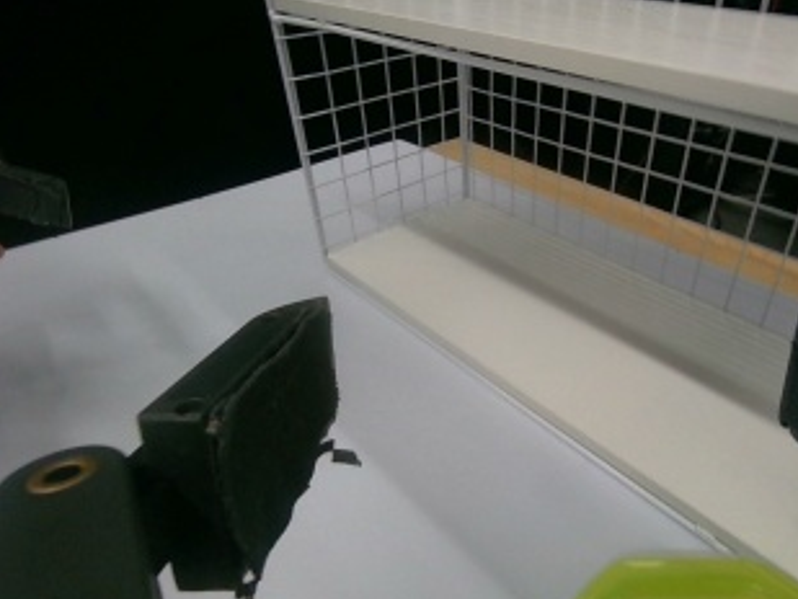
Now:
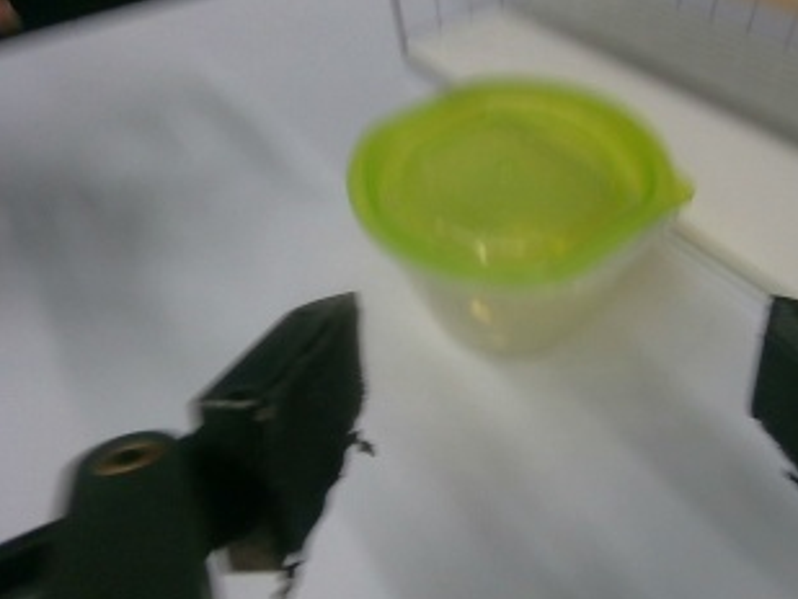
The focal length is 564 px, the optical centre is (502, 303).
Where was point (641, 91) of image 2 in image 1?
[499, 292]
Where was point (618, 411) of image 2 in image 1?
[462, 532]
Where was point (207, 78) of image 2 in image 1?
[164, 280]
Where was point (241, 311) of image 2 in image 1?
hidden
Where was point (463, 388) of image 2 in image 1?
[349, 521]
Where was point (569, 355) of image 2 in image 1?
[430, 492]
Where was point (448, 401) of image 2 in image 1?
[336, 531]
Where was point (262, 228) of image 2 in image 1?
hidden
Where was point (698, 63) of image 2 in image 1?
[543, 271]
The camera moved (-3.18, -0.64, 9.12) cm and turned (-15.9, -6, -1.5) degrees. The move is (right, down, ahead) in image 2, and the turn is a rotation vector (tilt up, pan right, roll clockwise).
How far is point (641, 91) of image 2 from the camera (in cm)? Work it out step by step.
In image 1: (499, 292)
Lens distortion: small
With the camera's turn undone = (499, 292) rotated by (15.9, 6, 1.5) degrees = (562, 130)
Shift in x = 562 - 641 = -79 px
Pixels from centre = 562 - 502 = 60 px
Depth = (focal length * move right - pixels from centre * move ahead) / shift = (564 * (-3.18) - 60 * 9.12) / (-79) = (-1793.52 - 547.2) / (-79) = -2340.72 / (-79) = 29.6 cm
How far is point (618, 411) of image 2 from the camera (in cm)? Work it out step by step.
In image 1: (462, 532)
Lens distortion: small
With the camera's turn undone = (462, 532) rotated by (15.9, 6, 1.5) degrees = (519, 364)
Shift in x = 519 - 618 = -99 px
Pixels from centre = 519 - 502 = 17 px
Depth = (focal length * move right - pixels from centre * move ahead) / shift = (564 * (-3.18) - 17 * 9.12) / (-99) = (-1793.52 - 155.04) / (-99) = -1948.56 / (-99) = 19.7 cm
